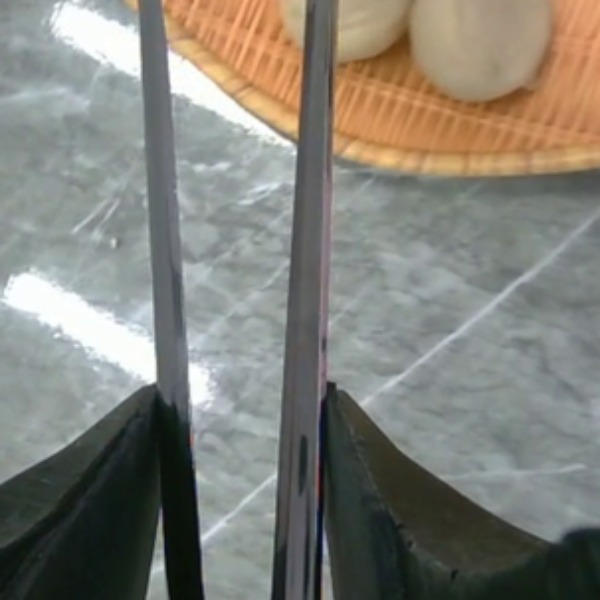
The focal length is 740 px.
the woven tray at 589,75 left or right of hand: Right
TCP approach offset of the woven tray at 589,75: 18.4cm
